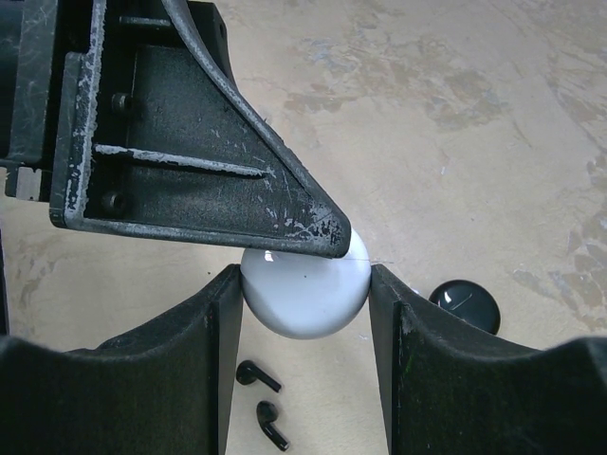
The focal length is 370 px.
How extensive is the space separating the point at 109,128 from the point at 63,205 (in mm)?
26

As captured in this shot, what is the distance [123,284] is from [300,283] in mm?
220

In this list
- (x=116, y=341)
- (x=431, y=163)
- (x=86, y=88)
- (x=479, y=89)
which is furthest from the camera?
(x=479, y=89)

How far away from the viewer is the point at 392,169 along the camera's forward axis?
33.7 centimetres

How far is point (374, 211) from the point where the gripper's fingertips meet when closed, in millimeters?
179

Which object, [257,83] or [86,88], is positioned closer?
[86,88]

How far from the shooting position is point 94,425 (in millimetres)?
51

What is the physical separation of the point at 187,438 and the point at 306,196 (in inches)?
2.89

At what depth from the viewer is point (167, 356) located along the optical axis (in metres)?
0.068

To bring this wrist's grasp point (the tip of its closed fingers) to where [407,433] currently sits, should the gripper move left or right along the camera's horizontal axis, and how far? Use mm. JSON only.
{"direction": "right", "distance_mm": 25}

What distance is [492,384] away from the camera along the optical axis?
5.1 cm

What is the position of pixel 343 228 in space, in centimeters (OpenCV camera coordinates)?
(1.1, -0.1, 12.0)

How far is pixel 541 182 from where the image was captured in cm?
32.3

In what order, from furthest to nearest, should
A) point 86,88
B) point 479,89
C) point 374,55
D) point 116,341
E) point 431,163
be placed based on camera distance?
point 374,55 → point 479,89 → point 431,163 → point 86,88 → point 116,341

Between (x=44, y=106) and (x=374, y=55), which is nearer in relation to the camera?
(x=44, y=106)

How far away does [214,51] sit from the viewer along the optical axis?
0.500 feet

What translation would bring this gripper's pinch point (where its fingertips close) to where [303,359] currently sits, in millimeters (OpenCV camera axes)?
(-3, 74, 112)

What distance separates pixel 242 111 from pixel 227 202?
0.095 feet

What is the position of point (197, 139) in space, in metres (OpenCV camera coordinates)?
(-0.036, -0.029, 0.118)

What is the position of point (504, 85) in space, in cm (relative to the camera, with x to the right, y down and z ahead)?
(20.1, -15.2, 38.2)

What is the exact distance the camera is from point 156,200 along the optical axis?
0.386 feet

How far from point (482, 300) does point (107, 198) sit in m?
0.237

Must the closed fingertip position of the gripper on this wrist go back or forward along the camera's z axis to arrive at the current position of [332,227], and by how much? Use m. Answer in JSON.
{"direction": "back", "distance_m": 0.030}

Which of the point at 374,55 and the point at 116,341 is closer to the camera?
the point at 116,341

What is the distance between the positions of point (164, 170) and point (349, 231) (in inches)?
2.45

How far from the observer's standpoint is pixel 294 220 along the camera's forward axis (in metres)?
0.119

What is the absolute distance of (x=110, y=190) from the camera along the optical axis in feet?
0.369
